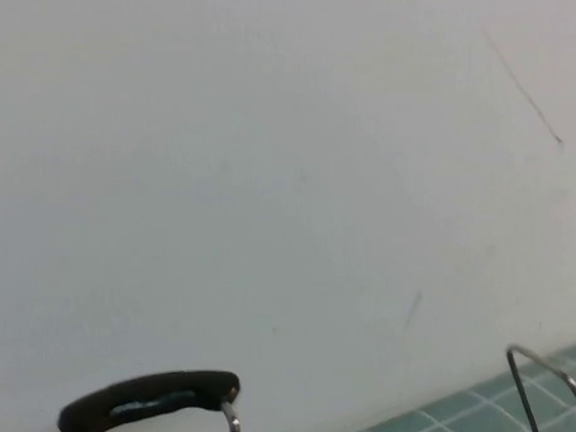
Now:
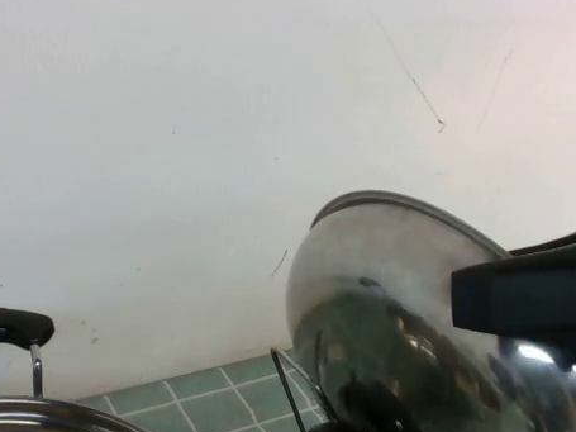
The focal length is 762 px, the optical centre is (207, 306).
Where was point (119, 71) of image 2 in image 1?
[254, 119]
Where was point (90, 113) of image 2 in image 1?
[228, 167]
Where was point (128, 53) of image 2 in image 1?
[262, 99]
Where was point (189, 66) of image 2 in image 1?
[319, 106]
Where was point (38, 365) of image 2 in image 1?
[236, 424]
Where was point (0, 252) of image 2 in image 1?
[145, 331]
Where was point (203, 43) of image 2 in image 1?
[331, 81]
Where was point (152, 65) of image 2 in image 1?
[284, 109]
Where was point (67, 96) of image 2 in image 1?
[206, 152]
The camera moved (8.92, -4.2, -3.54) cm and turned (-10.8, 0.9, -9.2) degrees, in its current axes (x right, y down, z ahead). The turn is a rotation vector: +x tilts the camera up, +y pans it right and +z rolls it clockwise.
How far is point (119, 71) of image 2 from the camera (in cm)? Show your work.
In image 1: (254, 119)
Lens distortion: small
Corrected for the turn = (254, 119) rotated by (10.8, -0.9, 9.2) degrees = (288, -32)
Shift in x = 288 - 119 = 169 px
Pixels from centre = 288 - 207 = 81 px
Depth = (focal length × move right - pixels from centre × move ahead) / shift = (762 × 8.92 - 81 × (-3.54)) / 169 = (6797.04 - (-286.74)) / 169 = 7083.78 / 169 = 41.9 cm
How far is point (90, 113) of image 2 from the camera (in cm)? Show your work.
In image 1: (228, 167)
Lens distortion: small
Corrected for the turn = (228, 167) rotated by (10.8, -0.9, 9.2) degrees = (252, 17)
Shift in x = 252 - 90 = 162 px
Pixels from centre = 252 - 207 = 45 px
Depth = (focal length × move right - pixels from centre × move ahead) / shift = (762 × 8.92 - 45 × (-3.54)) / 162 = (6797.04 - (-159.3)) / 162 = 6956.34 / 162 = 42.9 cm
